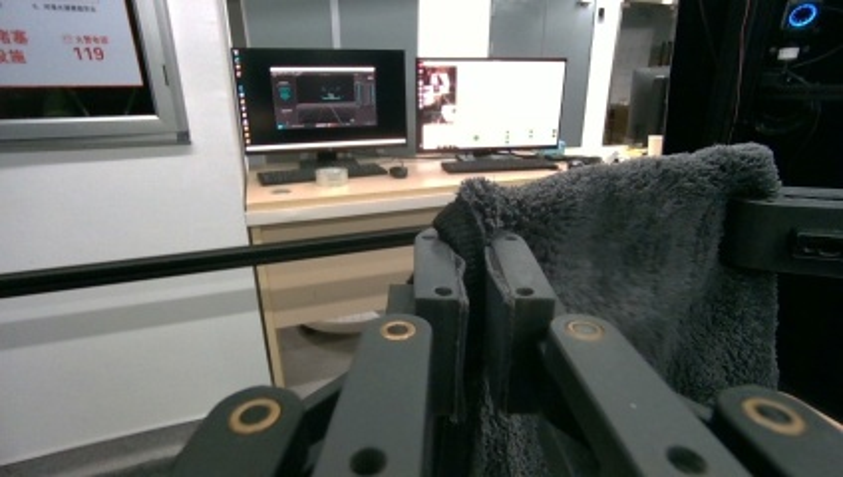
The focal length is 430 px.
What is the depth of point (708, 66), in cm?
122.9
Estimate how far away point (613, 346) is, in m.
0.065
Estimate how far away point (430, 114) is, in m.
1.689
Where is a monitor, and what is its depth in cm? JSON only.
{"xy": [488, 98], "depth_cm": 171.0}
